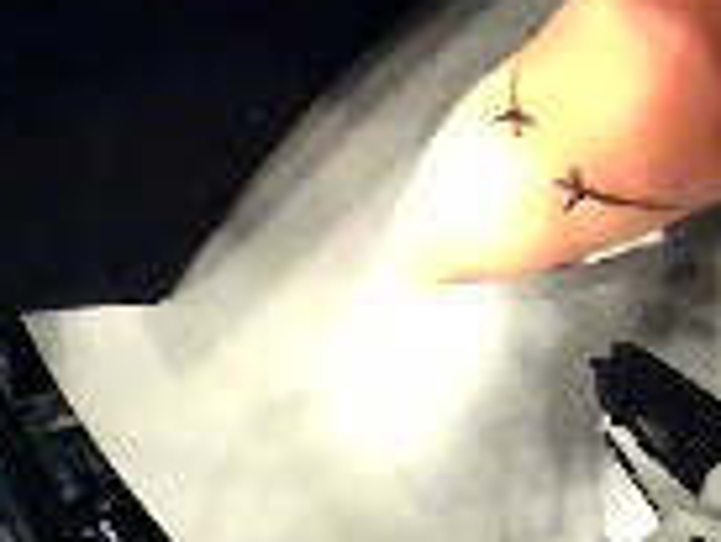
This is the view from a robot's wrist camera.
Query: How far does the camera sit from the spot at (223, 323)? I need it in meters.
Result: 0.171 meters
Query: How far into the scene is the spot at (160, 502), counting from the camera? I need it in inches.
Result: 7.9 inches
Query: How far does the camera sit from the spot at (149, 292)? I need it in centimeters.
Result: 17.5 centimeters
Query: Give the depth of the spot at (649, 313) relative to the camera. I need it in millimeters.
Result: 94 millimeters
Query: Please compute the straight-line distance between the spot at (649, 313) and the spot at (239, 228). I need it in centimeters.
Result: 15.3 centimeters
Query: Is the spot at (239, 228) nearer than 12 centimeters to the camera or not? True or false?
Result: False
